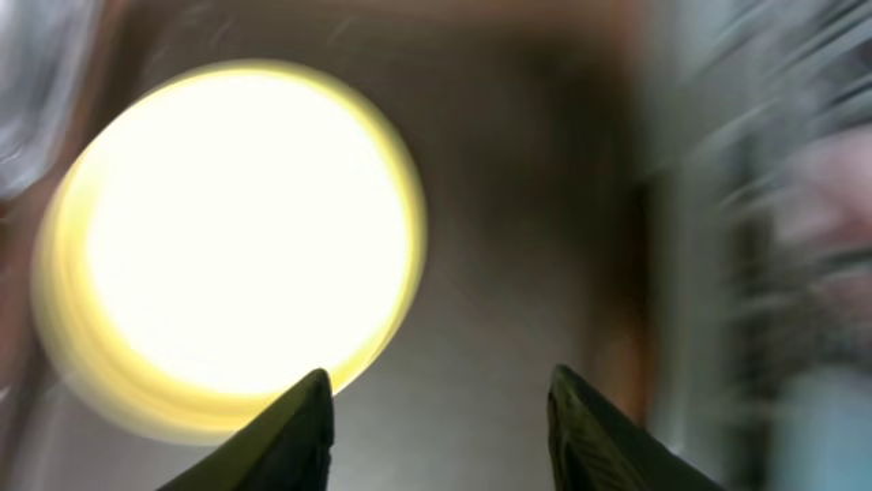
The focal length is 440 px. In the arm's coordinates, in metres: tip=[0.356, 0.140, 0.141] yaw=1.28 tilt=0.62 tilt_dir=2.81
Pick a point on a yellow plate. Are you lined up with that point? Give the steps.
Yellow plate: at (228, 265)
Going straight down, the gripper lands at: (423, 359)
Gap right in the image ~ -0.108 m
Gap up in the image ~ 0.049 m
Image right, in the arm's axes = (cos(yaw), sin(yaw)) = (cos(1.28), sin(1.28)) = (0.287, 0.958)
Image up, in the arm's axes = (-sin(yaw), cos(yaw)) = (-0.958, 0.287)
Move = gap right * image right + gap up * image up = -0.108 * (0.287, 0.958) + 0.049 * (-0.958, 0.287) = (-0.078, -0.089) m
Goal = tip + move = (0.356, 0.140) + (-0.078, -0.089) = (0.278, 0.051) m
Length of the move = sqrt((-0.078)**2 + (-0.089)**2) = 0.118 m
Lined up (within 0.02 m)? 0.118 >= 0.02, so no
